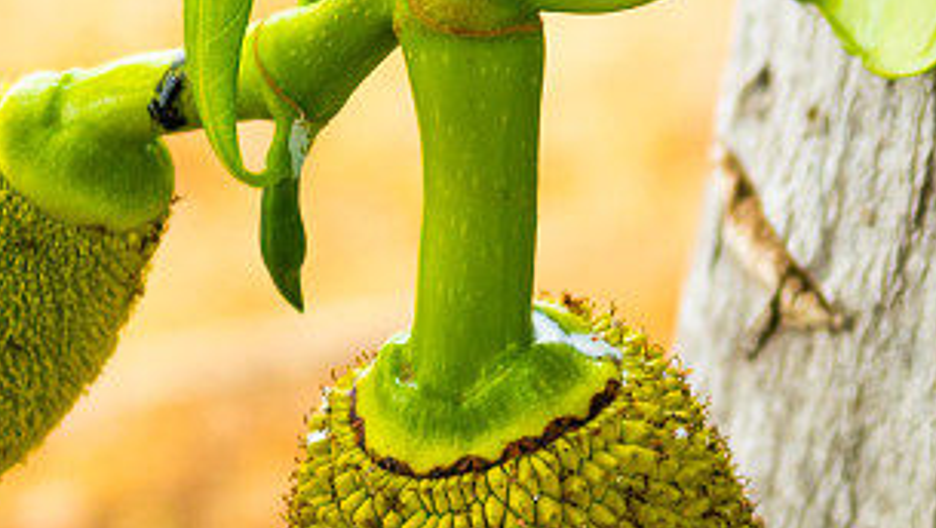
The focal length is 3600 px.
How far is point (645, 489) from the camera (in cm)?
66.3
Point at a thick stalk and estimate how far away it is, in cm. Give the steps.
Pixel: (474, 198)
Endpoints: (468, 397), (477, 32)
Apparent size = √((477 - 468)² + (397 - 32)²) = 365 px
Real size ≈ 6.8 cm
Depth = focal length · real size / apparent size = 3600 · 6.8 / 365 = 67.1 cm
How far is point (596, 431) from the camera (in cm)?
66.7
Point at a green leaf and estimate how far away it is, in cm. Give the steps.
Pixel: (286, 210)
Endpoints: (286, 112), (286, 302)
Apparent size = 302 - 112 = 190 px
Real size ≈ 3.8 cm
Depth = focal length · real size / apparent size = 3600 · 3.8 / 190 = 72.0 cm
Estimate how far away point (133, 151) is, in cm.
72.1
